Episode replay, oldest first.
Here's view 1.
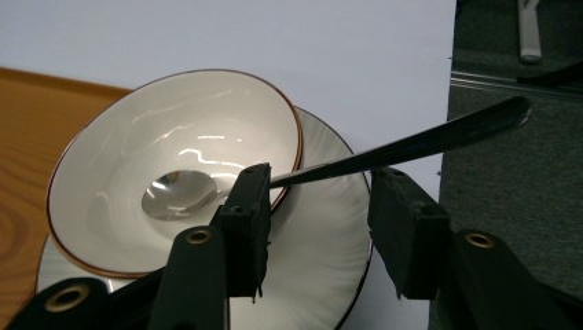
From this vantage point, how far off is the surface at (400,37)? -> About 0.286 m
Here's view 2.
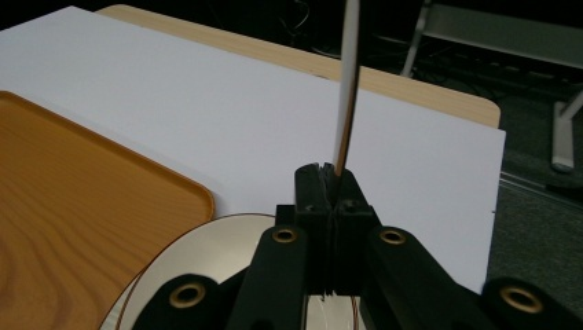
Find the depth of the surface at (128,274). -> About 0.229 m
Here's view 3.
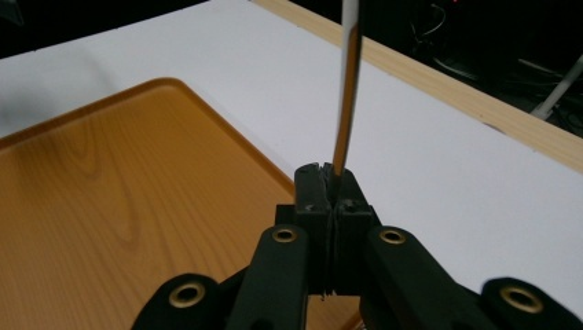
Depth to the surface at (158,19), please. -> About 0.549 m
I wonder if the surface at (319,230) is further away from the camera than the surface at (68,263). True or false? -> False
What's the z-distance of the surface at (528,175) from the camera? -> About 0.310 m
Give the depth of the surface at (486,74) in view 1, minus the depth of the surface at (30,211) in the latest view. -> 0.997 m
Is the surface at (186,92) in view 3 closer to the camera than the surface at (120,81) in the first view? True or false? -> False
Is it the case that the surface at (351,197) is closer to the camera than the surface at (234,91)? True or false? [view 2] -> True
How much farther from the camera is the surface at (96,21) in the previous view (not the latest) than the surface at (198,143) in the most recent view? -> 0.228 m
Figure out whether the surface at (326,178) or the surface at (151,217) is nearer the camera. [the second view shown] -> The surface at (326,178)
